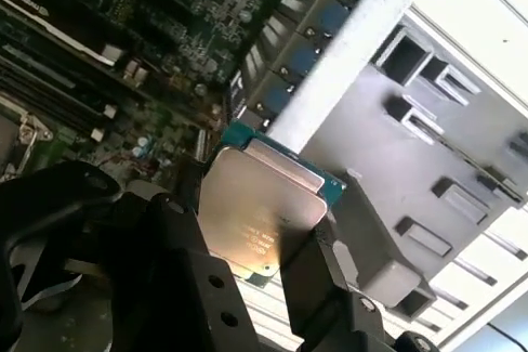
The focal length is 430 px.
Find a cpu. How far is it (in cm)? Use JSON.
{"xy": [261, 216], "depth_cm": 14.6}
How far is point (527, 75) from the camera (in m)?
0.344
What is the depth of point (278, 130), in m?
0.174
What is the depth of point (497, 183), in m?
0.357
